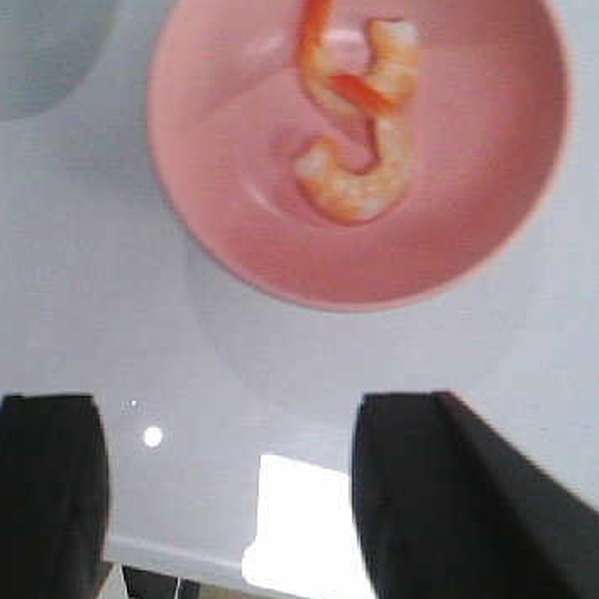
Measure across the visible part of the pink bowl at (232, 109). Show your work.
Physical span ≈ 13.5 cm
Edge pixels: (149, 101), (569, 101)
Span in the image = 569 - 149 = 420 px
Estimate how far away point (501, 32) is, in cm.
29.0
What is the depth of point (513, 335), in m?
0.321
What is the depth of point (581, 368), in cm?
32.0
